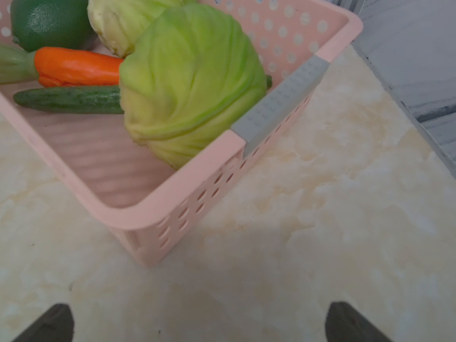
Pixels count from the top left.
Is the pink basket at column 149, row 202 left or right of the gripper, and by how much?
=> Roughly 1.9cm left.
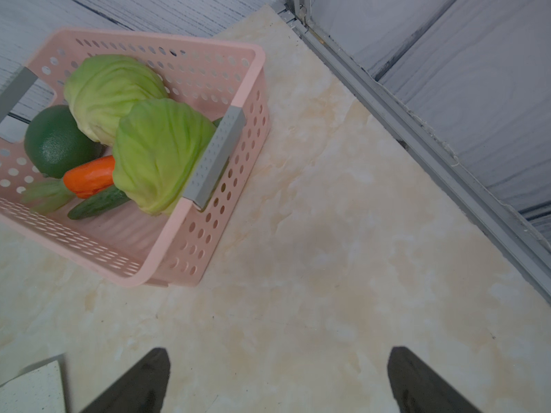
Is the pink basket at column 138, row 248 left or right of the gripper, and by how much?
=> Roughly 14.9cm left.
